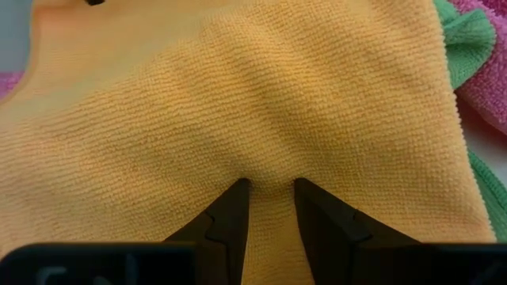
### How far must you still advance to be level with the pink towel @ (483, 91)? I need it in cm. No need to be exact. Digits only.
4

### How far are the pincers' tips from the cloth @ (270, 91)? I need it in cm. No need to be exact. Digits only.
4

### Exercise: find the lateral displacement from the fingertips to the pink towel @ (483, 91). I need it in cm. No need to be exact.
right: 11

### Would the jaws have to travel up or down in the wrist-cam image to be aimed directly at the pink towel @ (483, 91)?
up

